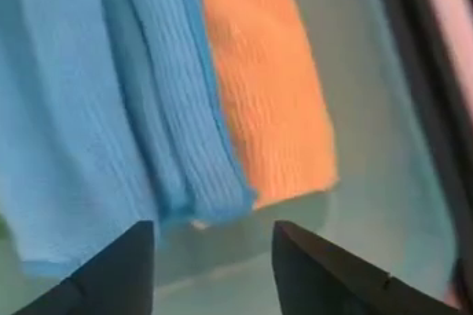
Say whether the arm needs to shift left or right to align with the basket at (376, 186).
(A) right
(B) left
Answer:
(A)
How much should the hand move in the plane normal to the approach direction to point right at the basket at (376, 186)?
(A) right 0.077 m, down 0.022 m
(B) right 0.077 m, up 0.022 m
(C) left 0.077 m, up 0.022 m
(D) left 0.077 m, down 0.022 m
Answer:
(A)
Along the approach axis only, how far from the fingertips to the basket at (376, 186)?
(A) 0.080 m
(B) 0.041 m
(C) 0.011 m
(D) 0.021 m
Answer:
(A)
